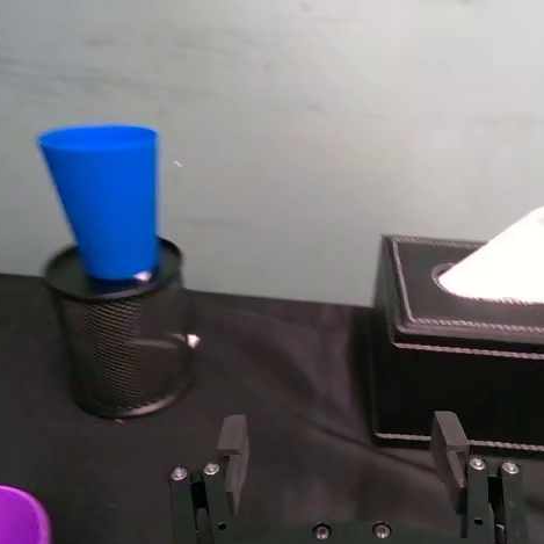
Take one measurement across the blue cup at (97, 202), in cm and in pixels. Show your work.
True span ≈ 9.2 cm
Edges: (97, 125), (98, 277)
Apparent span = sqrt((98 - 97)^2 + (277 - 125)^2) = 152 px
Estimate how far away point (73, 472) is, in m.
0.266
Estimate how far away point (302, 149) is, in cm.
62.9
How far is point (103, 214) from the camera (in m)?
0.248
